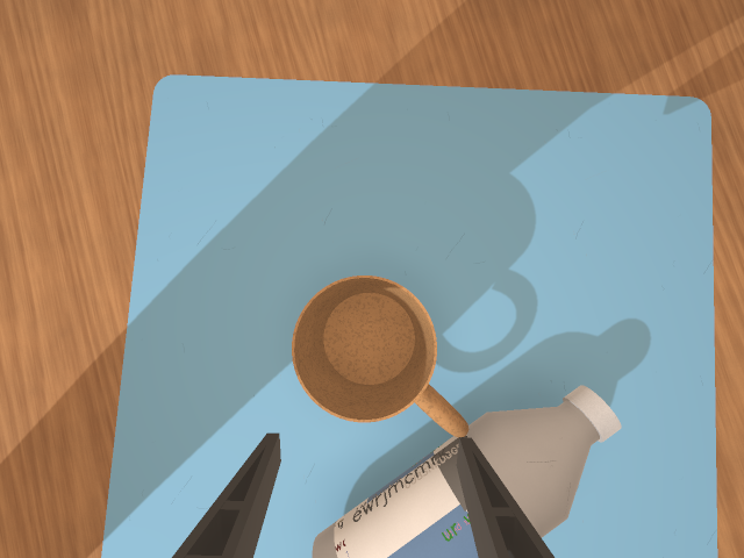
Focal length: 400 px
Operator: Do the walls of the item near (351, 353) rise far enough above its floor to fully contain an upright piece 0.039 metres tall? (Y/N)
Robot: Y
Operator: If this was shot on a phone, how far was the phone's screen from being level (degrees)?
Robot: 5
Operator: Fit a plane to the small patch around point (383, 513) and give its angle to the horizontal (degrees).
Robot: 63
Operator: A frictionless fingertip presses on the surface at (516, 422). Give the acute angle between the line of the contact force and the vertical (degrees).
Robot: 68
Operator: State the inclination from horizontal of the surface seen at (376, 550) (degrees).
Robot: 38
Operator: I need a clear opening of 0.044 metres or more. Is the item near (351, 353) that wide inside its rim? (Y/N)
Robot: Y
